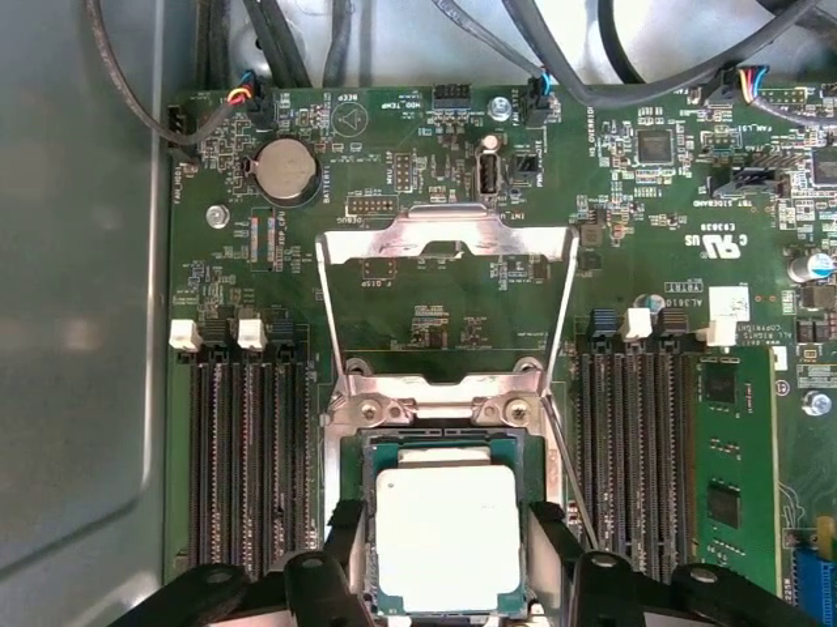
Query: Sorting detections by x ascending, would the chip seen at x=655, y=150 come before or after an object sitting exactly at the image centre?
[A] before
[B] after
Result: B
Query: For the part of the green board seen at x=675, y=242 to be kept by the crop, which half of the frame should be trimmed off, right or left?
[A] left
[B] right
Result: A
